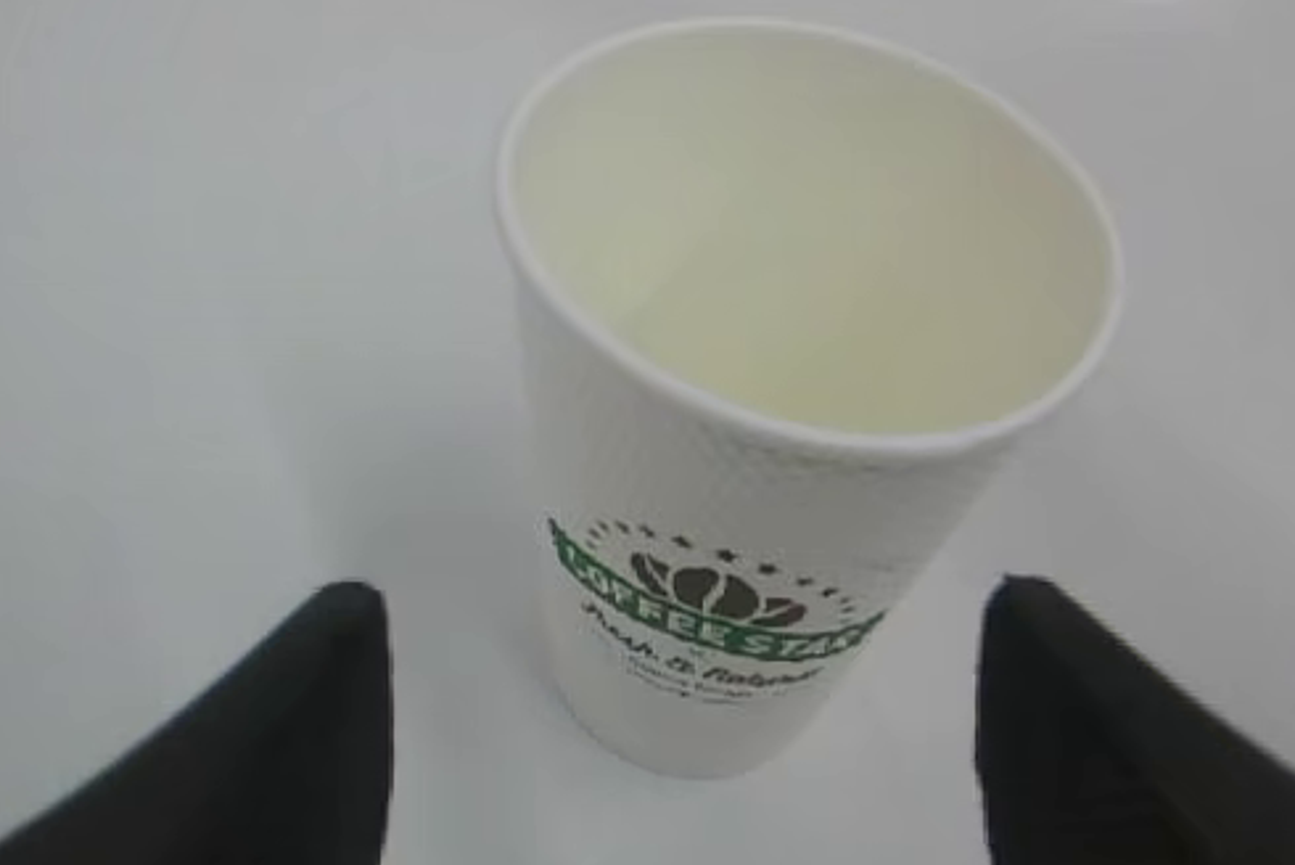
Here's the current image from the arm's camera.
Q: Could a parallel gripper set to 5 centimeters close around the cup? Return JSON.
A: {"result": false}
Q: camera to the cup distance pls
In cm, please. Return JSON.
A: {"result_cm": 22.1}
